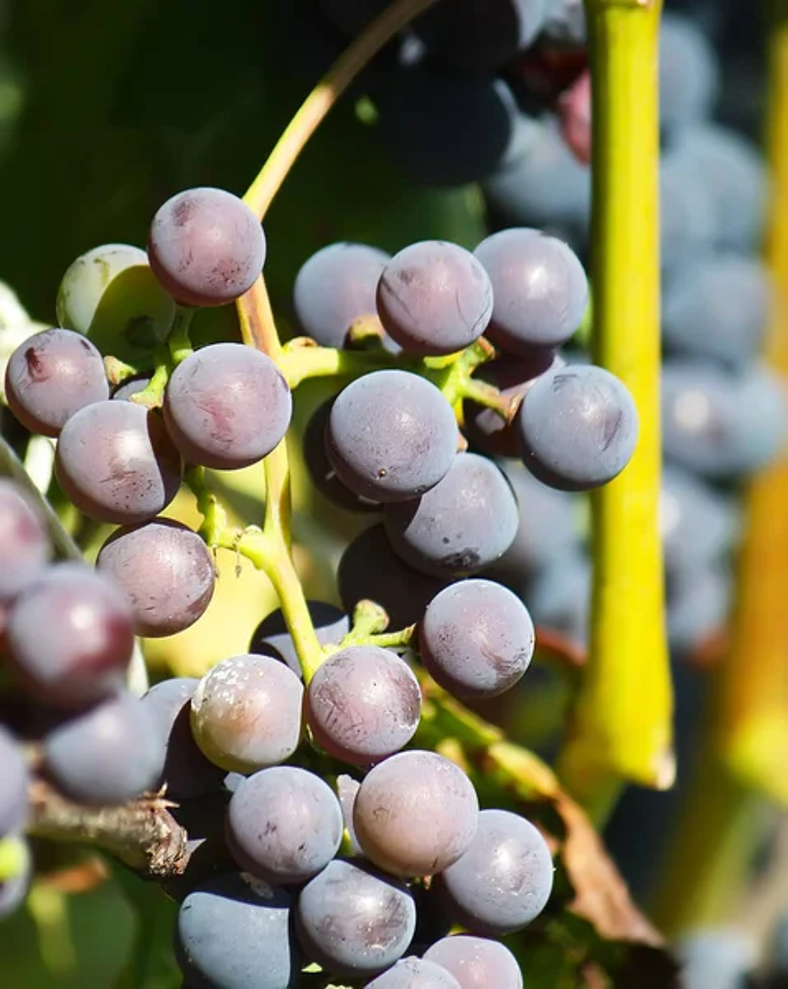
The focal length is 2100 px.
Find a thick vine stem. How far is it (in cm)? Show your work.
Location: (114, 829)
Endpoints: (30, 803), (188, 853)
Span in the image = √((188 − 30)² + (853 − 803)²) = 166 px
Actual span ≈ 1.9 cm
Distance = focal length × actual span ÷ span in the image = 2100 × 1.9 ÷ 166 = 24.0 cm
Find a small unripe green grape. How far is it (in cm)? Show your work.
Location: (116, 302)
Endpoints: (76, 259), (155, 345)
Span in the image = √((155 − 76)² + (345 − 259)²) = 117 px
Actual span ≈ 1.4 cm
Distance = focal length × actual span ÷ span in the image = 2100 × 1.4 ÷ 117 = 25.1 cm
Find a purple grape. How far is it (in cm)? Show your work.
Location: (70, 637)
Endpoints: (68, 706), (73, 564)
Span in the image = √((73 − 68)² + (706 − 564)²) = 142 px
Actual span ≈ 1.3 cm
Distance = focal length × actual span ÷ span in the image = 2100 × 1.3 ÷ 142 = 19.2 cm
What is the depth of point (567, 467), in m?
0.258
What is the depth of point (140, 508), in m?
0.242
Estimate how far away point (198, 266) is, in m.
0.241
